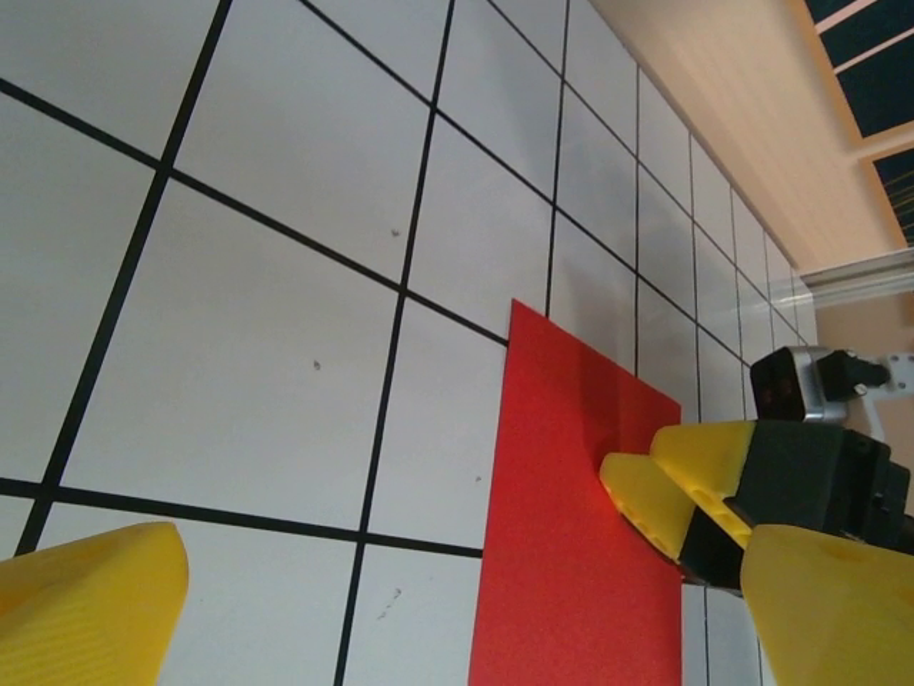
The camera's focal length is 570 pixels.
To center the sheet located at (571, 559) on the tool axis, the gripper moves 58 millimetres to the right and 156 millimetres down.
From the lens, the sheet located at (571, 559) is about 291 millimetres away.
